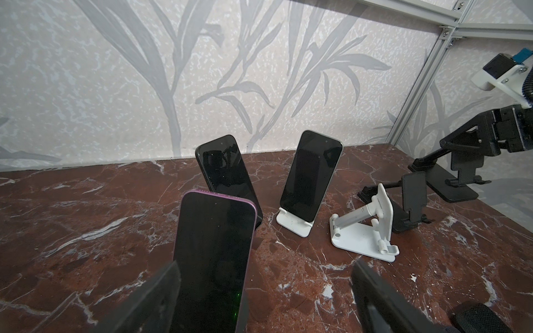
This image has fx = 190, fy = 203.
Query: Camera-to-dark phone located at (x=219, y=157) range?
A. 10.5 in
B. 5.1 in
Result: A
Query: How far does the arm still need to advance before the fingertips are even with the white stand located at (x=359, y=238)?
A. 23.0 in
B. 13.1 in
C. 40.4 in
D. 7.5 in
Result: D
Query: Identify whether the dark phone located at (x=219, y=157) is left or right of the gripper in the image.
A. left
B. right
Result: A
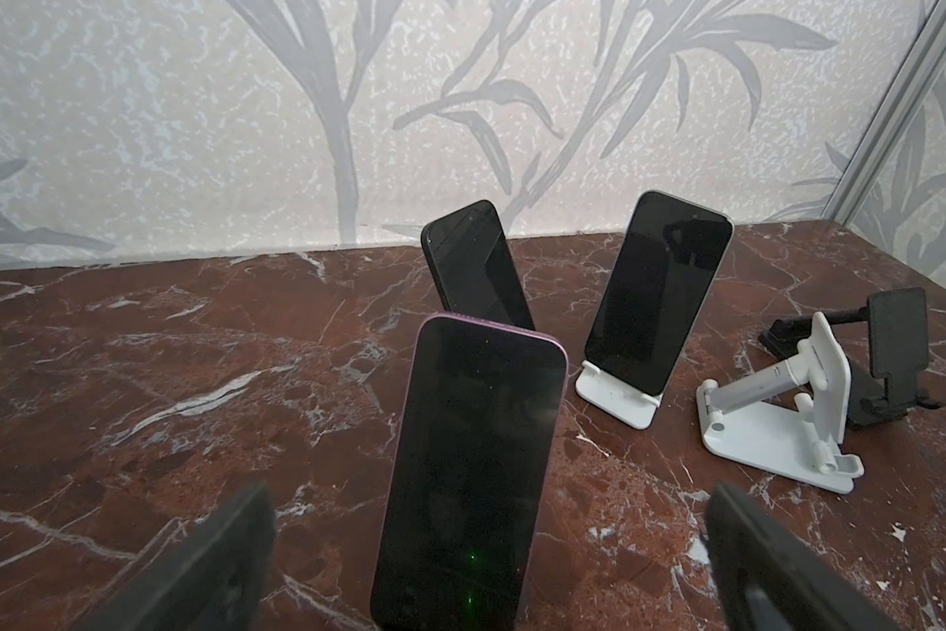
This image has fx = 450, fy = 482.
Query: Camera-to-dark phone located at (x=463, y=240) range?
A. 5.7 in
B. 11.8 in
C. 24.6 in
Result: B
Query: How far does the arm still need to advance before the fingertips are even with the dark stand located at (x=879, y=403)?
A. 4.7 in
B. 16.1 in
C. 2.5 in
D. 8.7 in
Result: D
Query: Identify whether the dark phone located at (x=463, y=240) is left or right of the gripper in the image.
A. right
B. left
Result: B
